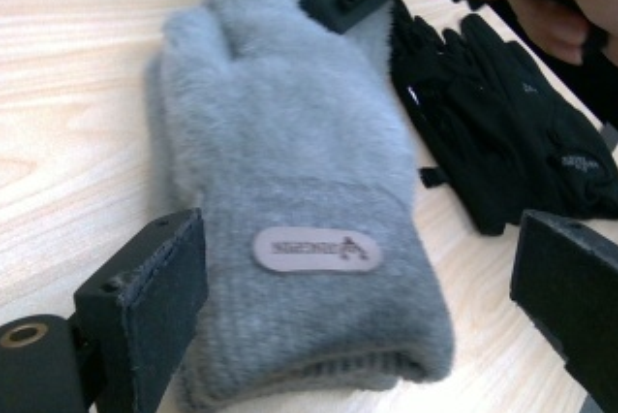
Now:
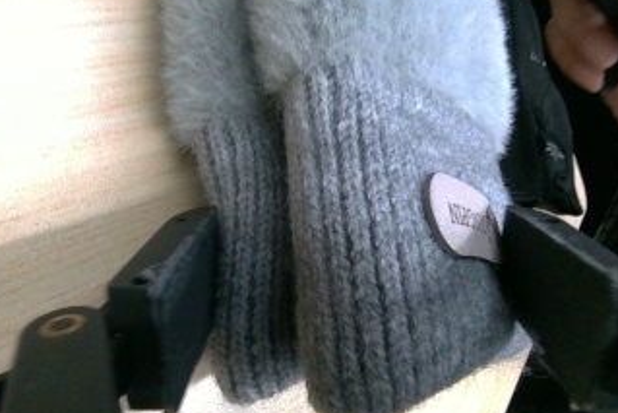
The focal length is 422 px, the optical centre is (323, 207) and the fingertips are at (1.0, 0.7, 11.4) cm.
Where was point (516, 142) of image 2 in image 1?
[520, 166]
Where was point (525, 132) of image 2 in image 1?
[530, 156]
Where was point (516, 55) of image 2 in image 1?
[506, 93]
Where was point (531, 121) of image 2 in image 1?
[536, 144]
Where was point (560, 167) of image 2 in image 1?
[595, 175]
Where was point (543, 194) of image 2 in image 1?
[566, 206]
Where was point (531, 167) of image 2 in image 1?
[540, 184]
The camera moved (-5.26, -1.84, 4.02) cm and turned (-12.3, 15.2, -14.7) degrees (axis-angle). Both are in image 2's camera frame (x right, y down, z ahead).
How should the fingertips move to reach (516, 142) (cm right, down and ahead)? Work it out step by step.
Same point in image 1: (520, 166)
Lens distortion: small
With the camera's turn undone = (520, 166) rotated by (12.3, -15.2, 14.7) degrees = (416, 115)
Parallax in x = 416 - 516 = -100 px
Pixels from centre = 416 - 323 = 93 px
Depth = (focal length * move right - pixels from centre * move ahead) / parallax = (422 * (-5.26) - 93 * 4.02) / (-100) = (-2219.72 - 373.86) / (-100) = -2593.58 / (-100) = 25.9 cm
Right of the camera = (x - centre x) * depth / focal length = (516 - 323) * 25.9 / 422 = 11.8 cm
Down from the camera = (y - centre y) * depth / focal length = (142 - 207) * 25.9 / 422 = -4.0 cm
From the fingertips = (right, down, depth) - fingertips = (11.8, -4.0, 25.9) - (1.0, 0.7, 11.4) = (10.8, -4.7, 14.5) cm
Between the fingers? no
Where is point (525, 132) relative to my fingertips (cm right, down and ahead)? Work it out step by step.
Same point in image 1: (530, 156)
Lens distortion: small
With the camera's turn undone = (530, 156) rotated by (12.3, -15.2, 14.7) degrees = (427, 109)
Parallax in x = 427 - 525 = -98 px
Pixels from centre = 427 - 323 = 104 px
Depth = (focal length * move right - pixels from centre * move ahead) / parallax = (422 * (-5.26) - 104 * 4.02) / (-98) = (-2219.72 - 418.08) / (-98) = -2637.8 / (-98) = 26.9 cm
Right of the camera = (x - centre x) * depth / focal length = (525 - 323) * 26.9 / 422 = 12.9 cm
Down from the camera = (y - centre y) * depth / focal length = (132 - 207) * 26.9 / 422 = -4.8 cm
From the fingertips = (right, down, depth) - fingertips = (12.9, -4.8, 26.9) - (1.0, 0.7, 11.4) = (11.9, -5.5, 15.5) cm
Between the fingers? no
